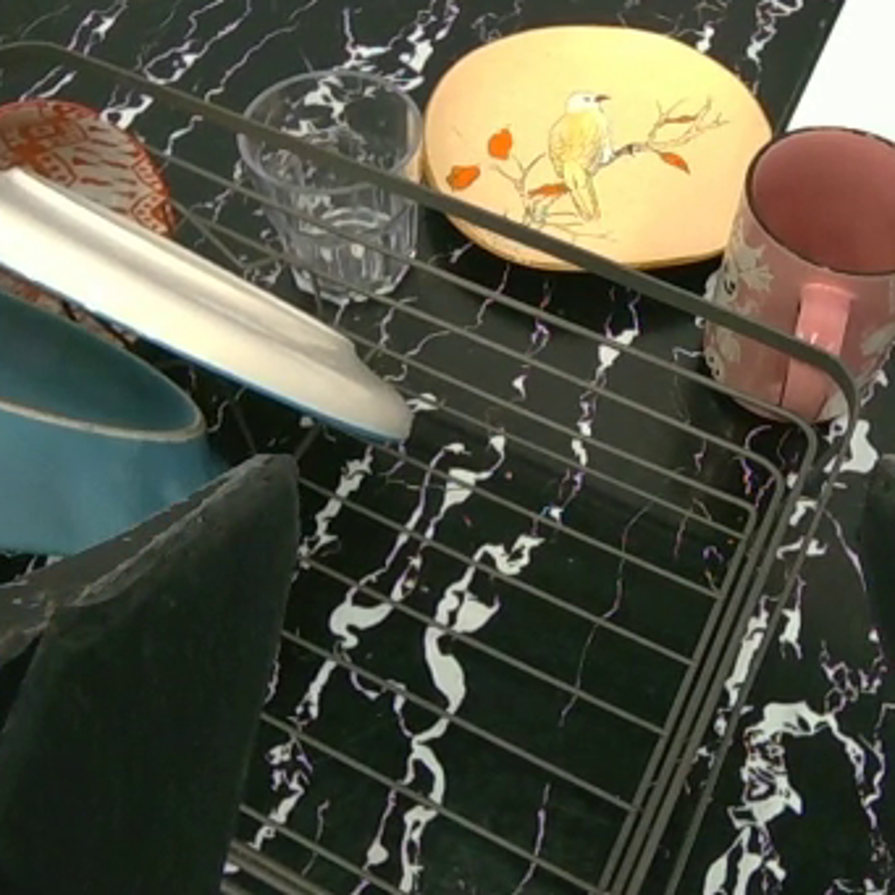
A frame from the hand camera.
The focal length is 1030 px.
Query: To reach the small red-patterned bowl seen at (64, 143), which way would the pink cup seen at (841, 229) need to slide across the image, right or left?
Result: left
Query: Say the robot moves its gripper 10 cm forward in the direction it's pointing. Would the fingertips end up short of where they'd be level with the small red-patterned bowl seen at (64, 143)? (yes/no)
Result: yes
